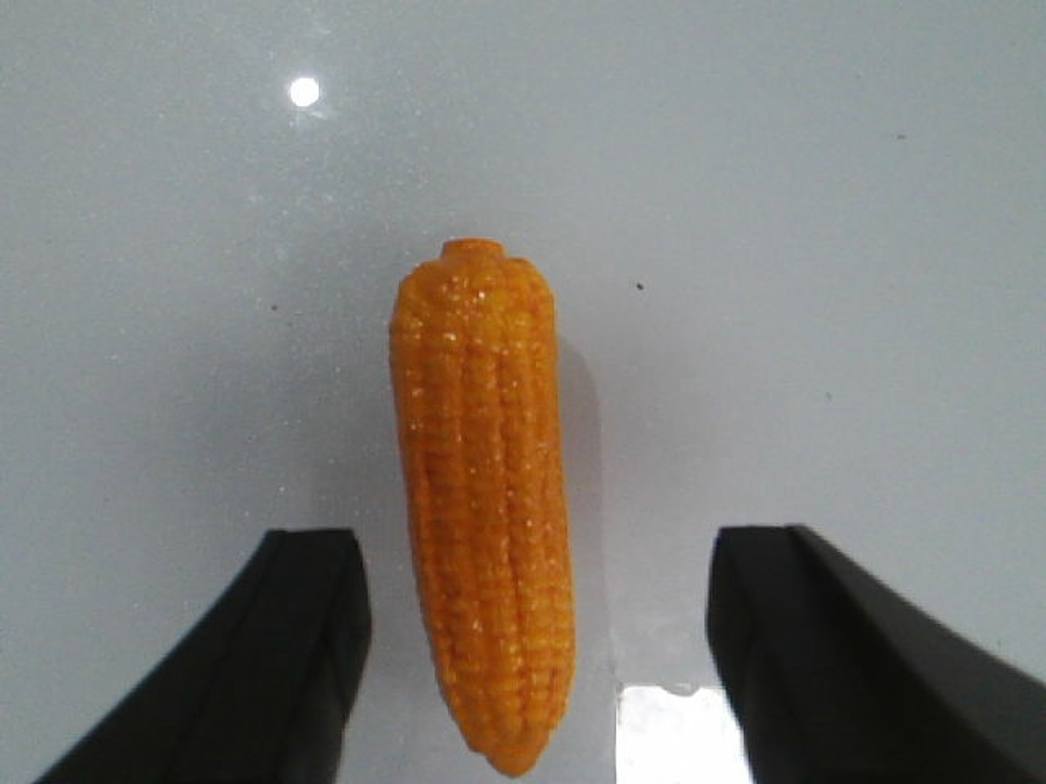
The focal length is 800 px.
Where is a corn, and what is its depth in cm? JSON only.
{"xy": [474, 319], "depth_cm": 20.3}
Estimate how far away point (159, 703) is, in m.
0.08
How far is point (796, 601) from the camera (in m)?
0.10
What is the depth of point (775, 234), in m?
0.25
